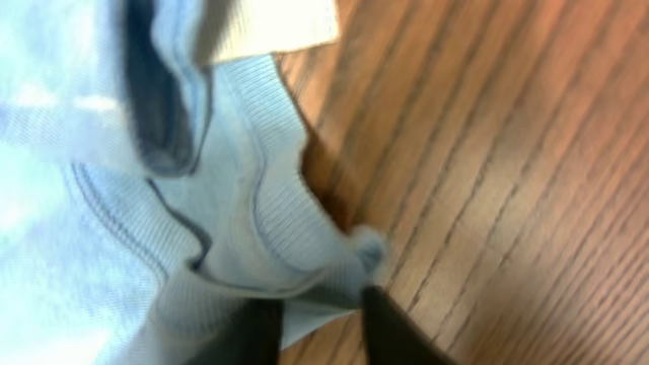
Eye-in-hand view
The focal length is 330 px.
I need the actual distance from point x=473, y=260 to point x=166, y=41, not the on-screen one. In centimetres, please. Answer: 11.3 centimeters
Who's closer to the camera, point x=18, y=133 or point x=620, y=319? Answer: point x=18, y=133
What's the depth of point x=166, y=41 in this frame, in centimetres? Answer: 8.6 centimeters
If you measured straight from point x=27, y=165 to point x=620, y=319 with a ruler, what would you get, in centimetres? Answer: 19.6 centimeters
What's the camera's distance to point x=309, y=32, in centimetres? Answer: 9.6 centimeters
